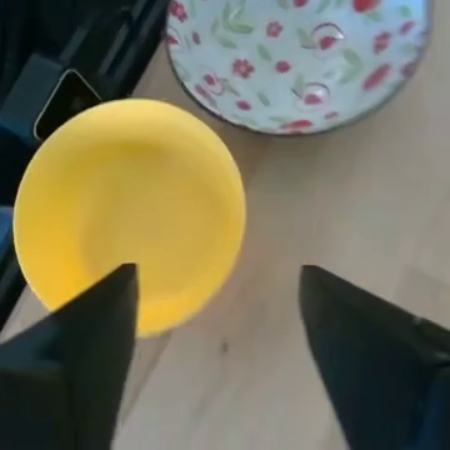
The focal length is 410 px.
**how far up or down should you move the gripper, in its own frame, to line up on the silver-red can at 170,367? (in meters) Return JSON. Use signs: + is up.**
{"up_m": null}

**Find a floral bowl and give the pixel. Return JSON.**
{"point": [300, 56]}

